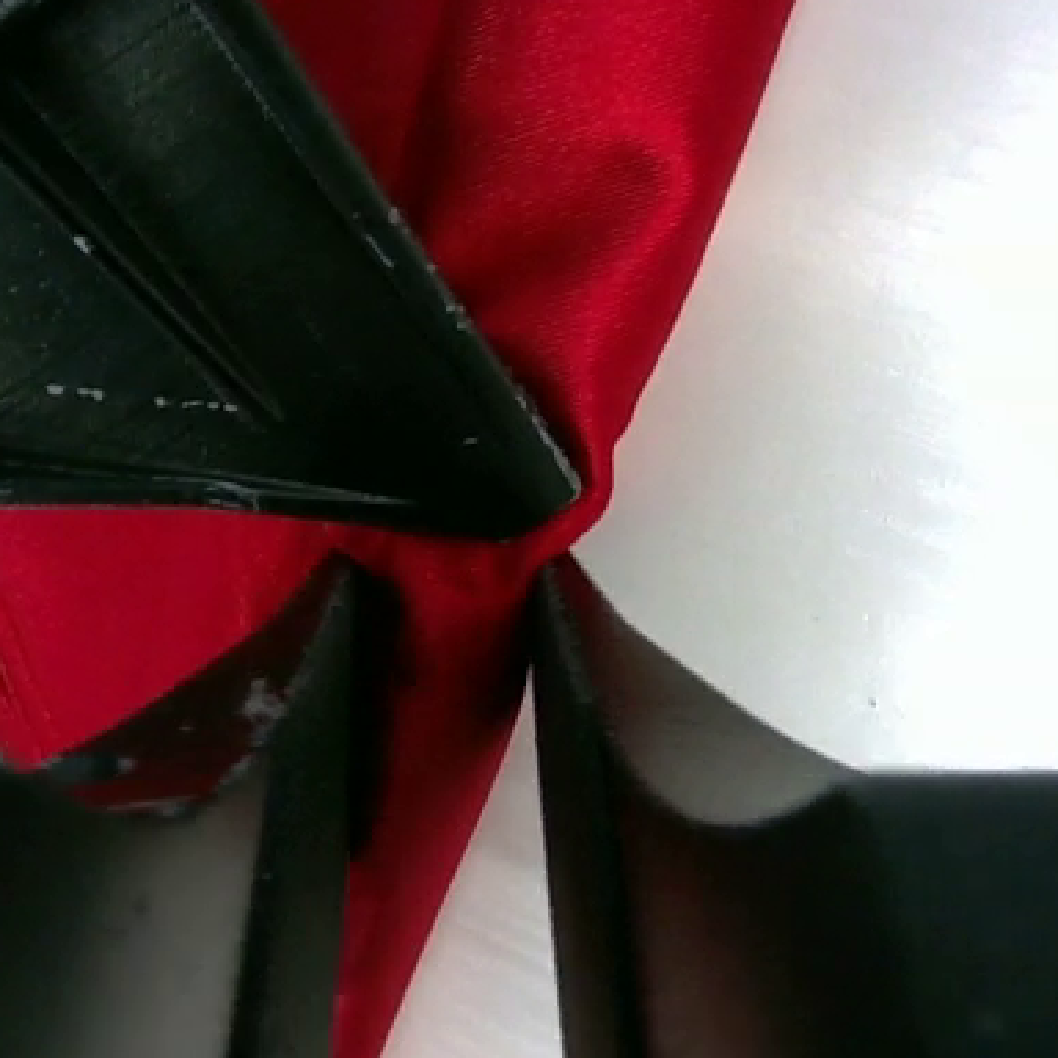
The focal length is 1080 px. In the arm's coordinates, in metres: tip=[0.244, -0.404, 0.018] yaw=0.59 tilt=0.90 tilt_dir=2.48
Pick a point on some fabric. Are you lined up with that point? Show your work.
Fabric: pixel (538, 1)
Where the gripper would land if lowered straight down: (441, 561)
Offset right in the image ≈ 0.019 m
Offset up in the image ≈ 0.069 m
Image right, in the arm's axes = (cos(yaw), sin(yaw)) = (cos(0.59), sin(0.59)) = (0.831, 0.556)
Image up, in the arm's axes = (-sin(yaw), cos(yaw)) = (-0.556, 0.831)
Move = offset right * image right + offset up * image up = 0.019 * (0.831, 0.556) + 0.069 * (-0.556, 0.831) = (-0.023, 0.068) m
Target = tip + move = (0.244, -0.404) + (-0.023, 0.068) = (0.221, -0.336) m
Length of the move = sqrt((-0.023)^2 + 0.068^2) = 0.072 m
Lined up (within 0.02 m)? 0.072 >= 0.02, so no
